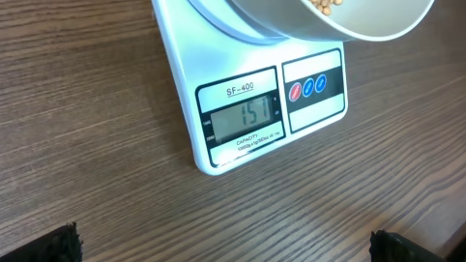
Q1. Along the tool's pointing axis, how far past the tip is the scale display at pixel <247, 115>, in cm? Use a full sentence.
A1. Measured along the approach axis, the fingertips are short of the scale display at pixel <247, 115> by 12.9 centimeters.

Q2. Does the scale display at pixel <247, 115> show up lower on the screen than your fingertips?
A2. No.

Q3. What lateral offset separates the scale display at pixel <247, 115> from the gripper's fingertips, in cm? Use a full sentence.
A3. Lining my fingers up with the scale display at pixel <247, 115> takes a sideways move of 0.9 centimeters right.

